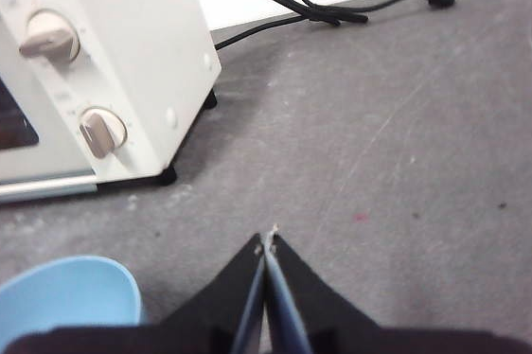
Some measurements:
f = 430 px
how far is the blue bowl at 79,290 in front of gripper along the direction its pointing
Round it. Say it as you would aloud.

Ten centimetres

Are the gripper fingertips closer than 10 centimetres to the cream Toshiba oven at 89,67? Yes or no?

No

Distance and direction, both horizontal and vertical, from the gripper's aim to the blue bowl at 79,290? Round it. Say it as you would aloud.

Left: twelve centimetres, then down: ten centimetres

